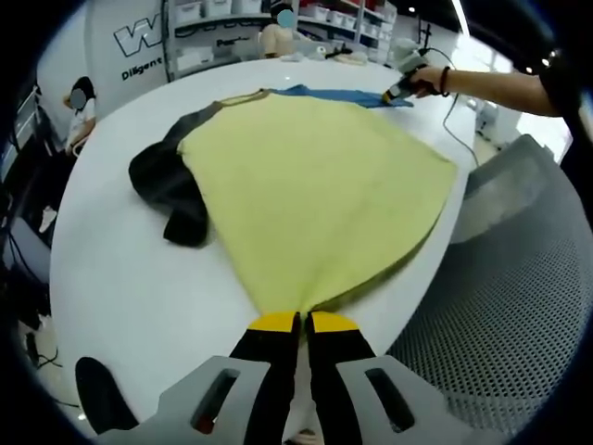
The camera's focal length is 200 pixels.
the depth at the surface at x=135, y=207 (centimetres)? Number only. 16.9
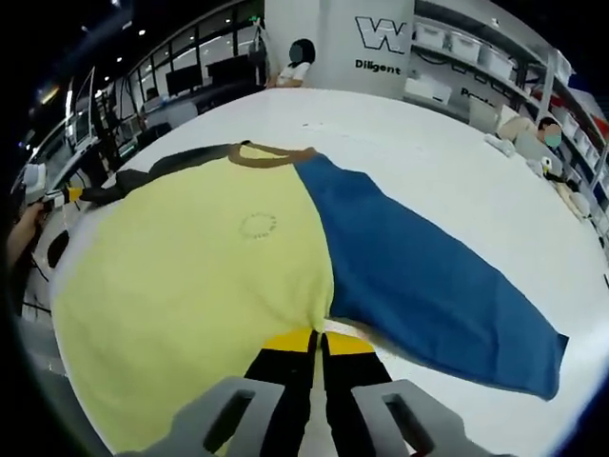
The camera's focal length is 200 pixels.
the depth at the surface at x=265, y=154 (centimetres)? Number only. 26.1
